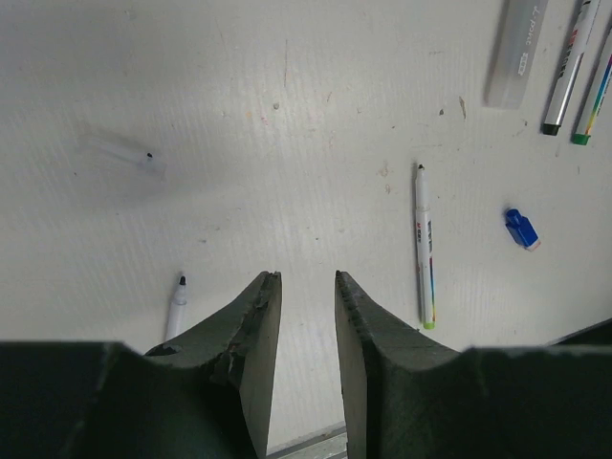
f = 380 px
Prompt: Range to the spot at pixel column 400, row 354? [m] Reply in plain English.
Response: The depth of the spot at pixel column 400, row 354 is 0.070 meters.

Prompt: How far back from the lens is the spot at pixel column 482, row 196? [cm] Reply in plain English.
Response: Looking through the camera, the spot at pixel column 482, row 196 is about 27.6 centimeters away.

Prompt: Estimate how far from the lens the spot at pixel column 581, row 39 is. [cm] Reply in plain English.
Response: The distance between the lens and the spot at pixel column 581, row 39 is 24.6 centimeters.

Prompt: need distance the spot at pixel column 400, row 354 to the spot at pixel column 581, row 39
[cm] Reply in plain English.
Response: The 3D distance between the spot at pixel column 400, row 354 and the spot at pixel column 581, row 39 comes to 28.4 centimeters.

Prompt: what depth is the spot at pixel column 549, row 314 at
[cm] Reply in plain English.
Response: Seen from the camera, the spot at pixel column 549, row 314 lies at a depth of 34.2 centimeters.

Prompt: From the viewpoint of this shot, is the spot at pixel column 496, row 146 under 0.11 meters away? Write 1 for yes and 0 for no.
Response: 0

